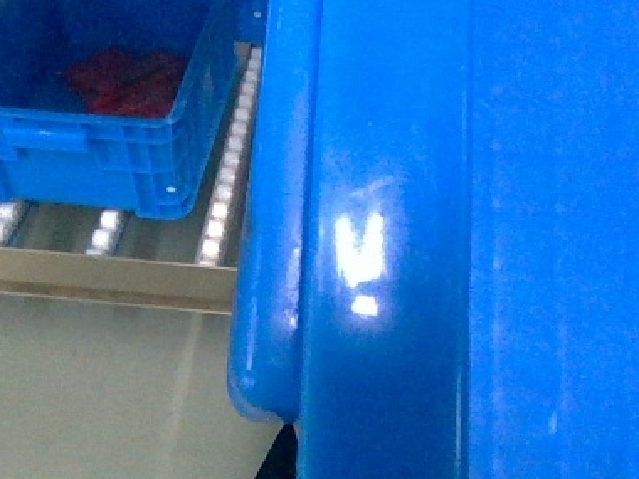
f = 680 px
Which is nearest the camera out of the spot at pixel (587,476) and the small blue crate at pixel (89,93)? Reply in plain English. Of the spot at pixel (587,476) and the small blue crate at pixel (89,93), nearest the camera position is the spot at pixel (587,476).
Which is nearest the camera out of the spot at pixel (310,217) and the spot at pixel (120,94)? Reply in plain English. Of the spot at pixel (310,217) and the spot at pixel (120,94), nearest the camera position is the spot at pixel (310,217).
Which is nearest the camera out of the spot at pixel (205,120) and the spot at pixel (638,404)? Reply in plain English. Of the spot at pixel (205,120) and the spot at pixel (638,404), nearest the camera position is the spot at pixel (638,404).
